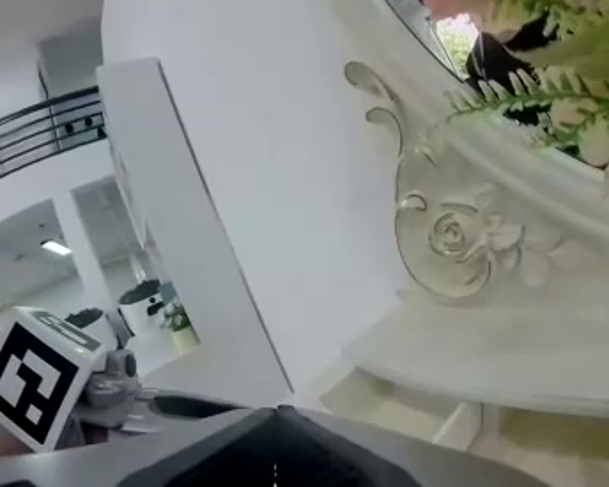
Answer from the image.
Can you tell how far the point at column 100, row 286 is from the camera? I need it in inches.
82.6 inches
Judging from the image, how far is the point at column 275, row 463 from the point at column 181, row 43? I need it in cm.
100.0 centimetres
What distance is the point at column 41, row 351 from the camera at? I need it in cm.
9.7 centimetres
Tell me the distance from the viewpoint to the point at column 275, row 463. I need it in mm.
88 millimetres
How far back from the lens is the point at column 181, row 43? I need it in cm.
68.8 centimetres
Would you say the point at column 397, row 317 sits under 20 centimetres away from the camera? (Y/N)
N
